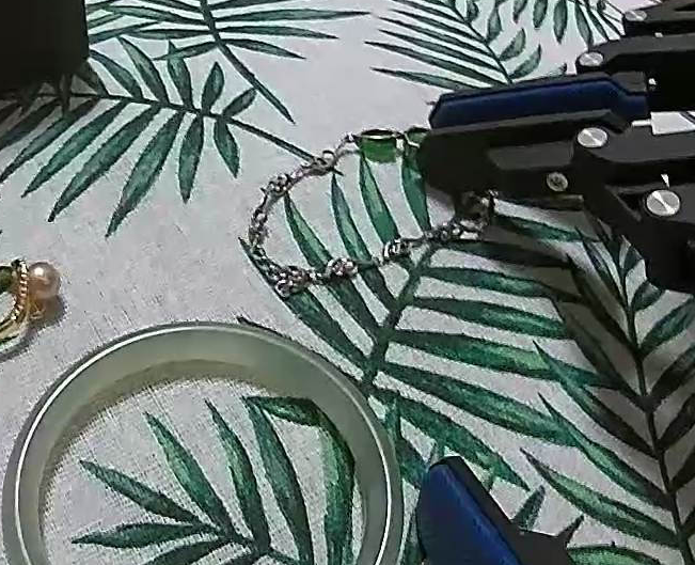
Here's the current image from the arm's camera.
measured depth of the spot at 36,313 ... 13 centimeters.
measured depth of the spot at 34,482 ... 11 centimeters.
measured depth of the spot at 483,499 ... 10 centimeters.
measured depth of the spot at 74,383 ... 12 centimeters.
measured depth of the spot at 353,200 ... 17 centimeters.
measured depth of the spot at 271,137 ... 17 centimeters.
